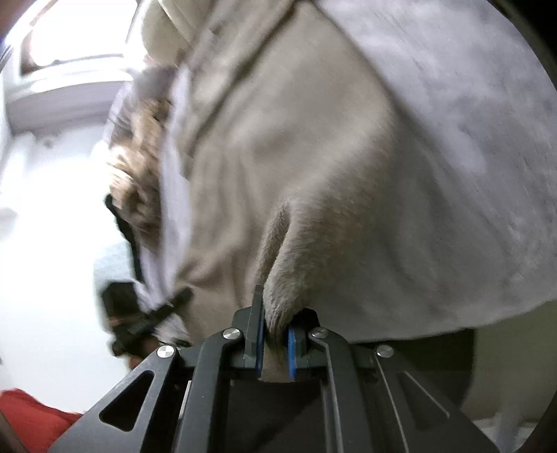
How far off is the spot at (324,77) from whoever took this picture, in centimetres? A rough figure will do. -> 11 cm.
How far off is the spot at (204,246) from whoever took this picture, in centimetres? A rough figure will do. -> 29 cm.
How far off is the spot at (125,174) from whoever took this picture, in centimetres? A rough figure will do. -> 78 cm.
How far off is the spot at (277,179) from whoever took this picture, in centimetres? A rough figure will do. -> 15 cm.
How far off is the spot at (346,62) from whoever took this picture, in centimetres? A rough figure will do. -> 9 cm.
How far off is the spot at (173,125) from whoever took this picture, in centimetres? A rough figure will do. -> 54 cm.
